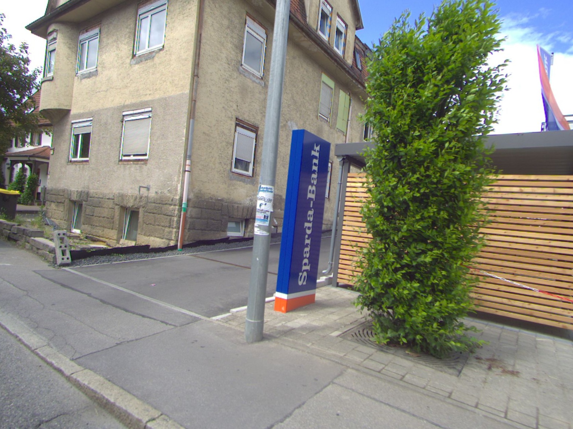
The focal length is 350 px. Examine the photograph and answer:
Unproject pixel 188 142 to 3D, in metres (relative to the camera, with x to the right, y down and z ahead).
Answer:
(-2.69, -1.91, 9.73)

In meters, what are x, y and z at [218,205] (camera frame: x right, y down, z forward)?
(-2.08, -0.28, 10.81)

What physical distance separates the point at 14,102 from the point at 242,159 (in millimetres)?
13158

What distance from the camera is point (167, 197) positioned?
391 inches

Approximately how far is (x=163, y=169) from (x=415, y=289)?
8.26m

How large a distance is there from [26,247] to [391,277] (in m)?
8.33

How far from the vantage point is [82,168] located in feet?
42.2

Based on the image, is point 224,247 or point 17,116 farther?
point 17,116

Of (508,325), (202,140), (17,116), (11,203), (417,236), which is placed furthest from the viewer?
(17,116)

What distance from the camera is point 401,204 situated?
389cm

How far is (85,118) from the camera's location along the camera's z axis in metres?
13.0

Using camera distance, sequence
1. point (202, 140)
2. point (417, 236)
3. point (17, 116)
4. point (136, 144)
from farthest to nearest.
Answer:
1. point (17, 116)
2. point (136, 144)
3. point (202, 140)
4. point (417, 236)

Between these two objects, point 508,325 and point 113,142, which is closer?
point 508,325

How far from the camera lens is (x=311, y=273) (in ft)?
17.6

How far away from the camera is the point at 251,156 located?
39.3 ft

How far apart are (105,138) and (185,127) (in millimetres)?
4062

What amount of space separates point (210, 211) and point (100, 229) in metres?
4.26

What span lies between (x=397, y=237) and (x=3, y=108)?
19.4m

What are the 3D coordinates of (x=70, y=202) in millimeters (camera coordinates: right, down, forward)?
(-8194, -425, 13380)

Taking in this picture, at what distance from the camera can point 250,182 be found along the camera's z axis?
12.0 m

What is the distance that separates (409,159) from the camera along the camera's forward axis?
155 inches

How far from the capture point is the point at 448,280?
3.78 metres

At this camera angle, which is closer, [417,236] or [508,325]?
[417,236]
